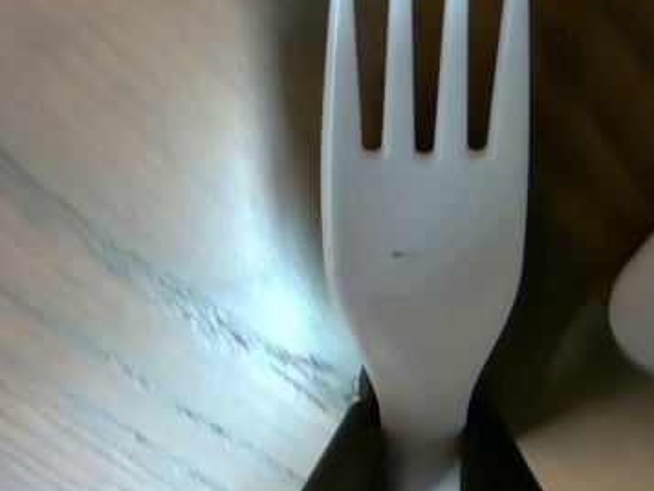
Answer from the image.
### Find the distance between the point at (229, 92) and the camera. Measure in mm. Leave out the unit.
76

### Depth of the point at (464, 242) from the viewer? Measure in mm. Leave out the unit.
71

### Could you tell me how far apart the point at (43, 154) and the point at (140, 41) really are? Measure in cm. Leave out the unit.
2.3

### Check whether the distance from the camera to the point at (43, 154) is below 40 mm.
no

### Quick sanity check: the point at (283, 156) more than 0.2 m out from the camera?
no

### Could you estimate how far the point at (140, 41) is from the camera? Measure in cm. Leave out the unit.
7.5

